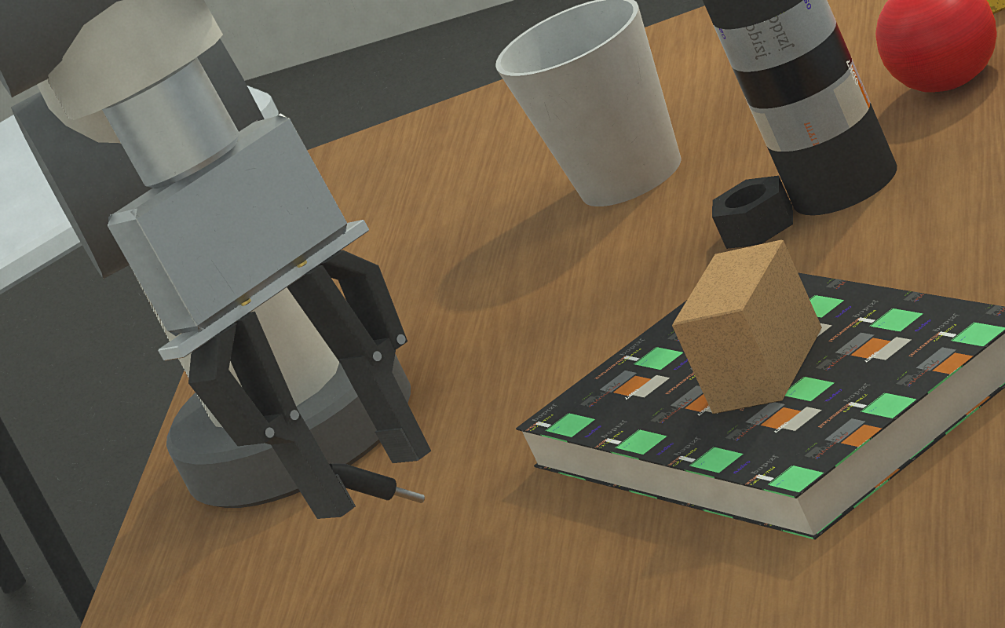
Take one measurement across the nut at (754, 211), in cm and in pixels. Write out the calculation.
Real size ~ 4.1 cm
Edges: (717, 228), (788, 196)
Size in pixels = sqrt((788 - 717)**2 + (228 - 196)**2) = 78 px
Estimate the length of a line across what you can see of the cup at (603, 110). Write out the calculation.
Real size ~ 12.0 cm
Edges: (555, 14), (645, 192)
Size in pixels = sqrt((645 - 555)**2 + (192 - 14)**2) = 199 px
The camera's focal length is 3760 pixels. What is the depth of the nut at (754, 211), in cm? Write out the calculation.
Distance from the camera = focal length * real size / size in pixels = 3760 * 4.1 / 78 = 197.6 cm
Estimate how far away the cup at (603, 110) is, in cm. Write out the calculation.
Distance from the camera = focal length * real size / size in pixels = 3760 * 12.0 / 199 = 226.7 cm
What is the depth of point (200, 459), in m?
1.981
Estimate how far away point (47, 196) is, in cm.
375.7
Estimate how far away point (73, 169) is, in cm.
190.6
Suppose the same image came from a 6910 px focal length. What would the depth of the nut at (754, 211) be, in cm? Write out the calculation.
Distance from the camera = focal length * real size / size in pixels = 6910 * 4.1 / 78 = 363.2 cm
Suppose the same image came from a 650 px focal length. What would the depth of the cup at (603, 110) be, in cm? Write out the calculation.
Distance from the camera = focal length * real size / size in pixels = 650 * 12.0 / 199 = 39.2 cm
